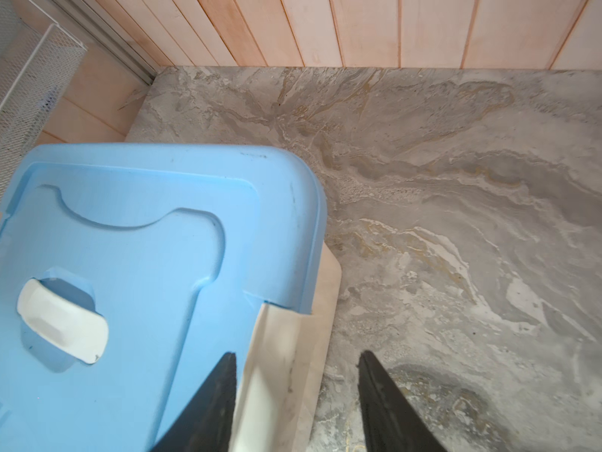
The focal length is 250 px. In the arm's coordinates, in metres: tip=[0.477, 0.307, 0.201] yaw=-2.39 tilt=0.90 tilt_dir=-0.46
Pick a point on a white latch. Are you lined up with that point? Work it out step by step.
White latch: pixel (281, 351)
Going straight down, the gripper lands at: (368, 338)
Offset right in the image ≈ -0.011 m
Offset up in the image ≈ 0.003 m
Image right, in the arm's axes = (cos(yaw), sin(yaw)) = (cos(-2.39), sin(-2.39)) = (-0.731, -0.683)
Image up, in the arm's axes = (-sin(yaw), cos(yaw)) = (0.683, -0.731)
Move = offset right · image right + offset up · image up = -0.011 · (-0.731, -0.683) + 0.003 · (0.683, -0.731) = (0.010, 0.005) m
New position = tip + move = (0.477, 0.307) + (0.010, 0.005) = (0.487, 0.312) m
Distance to move = √(0.010² + 0.005²) = 0.011 m
Lined up (within 0.02 m)? 0.011 < 0.02, so yes
